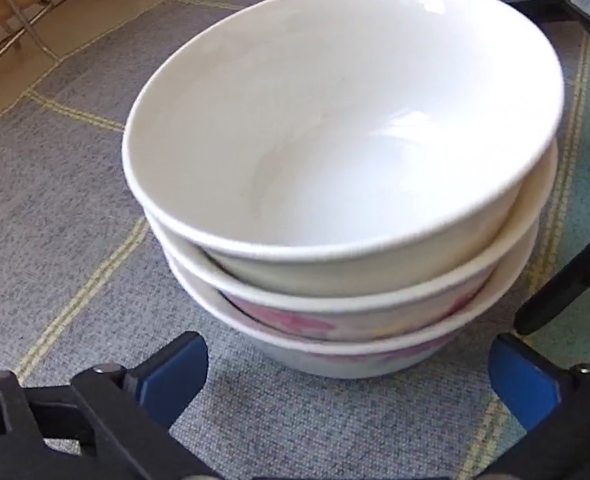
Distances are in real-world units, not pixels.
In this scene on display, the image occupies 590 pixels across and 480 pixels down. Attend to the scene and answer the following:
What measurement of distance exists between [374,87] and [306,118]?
0.03 metres

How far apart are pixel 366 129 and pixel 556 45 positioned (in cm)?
22.1

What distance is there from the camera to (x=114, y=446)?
0.250 feet

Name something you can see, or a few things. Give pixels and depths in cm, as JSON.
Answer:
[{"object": "grey mat", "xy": [15, 239], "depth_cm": 21.6}]

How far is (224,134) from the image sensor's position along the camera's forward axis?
0.15 meters

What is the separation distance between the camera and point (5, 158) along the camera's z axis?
0.26 metres

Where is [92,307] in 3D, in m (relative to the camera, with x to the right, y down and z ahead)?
(-0.081, 0.027, 0.190)

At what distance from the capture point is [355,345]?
113mm

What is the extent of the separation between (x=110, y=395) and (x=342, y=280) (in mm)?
52

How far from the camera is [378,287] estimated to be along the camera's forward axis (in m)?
0.10

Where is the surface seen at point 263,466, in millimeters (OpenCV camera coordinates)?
(-11, 70, 147)

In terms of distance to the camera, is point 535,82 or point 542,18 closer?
point 535,82

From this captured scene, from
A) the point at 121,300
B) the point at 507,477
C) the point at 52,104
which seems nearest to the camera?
the point at 507,477

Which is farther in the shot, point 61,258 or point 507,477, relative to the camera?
point 61,258

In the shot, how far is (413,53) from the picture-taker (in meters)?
0.15

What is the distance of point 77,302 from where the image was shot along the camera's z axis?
19.2 cm

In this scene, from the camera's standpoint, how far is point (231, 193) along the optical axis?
151 millimetres

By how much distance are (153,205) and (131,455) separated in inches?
2.08
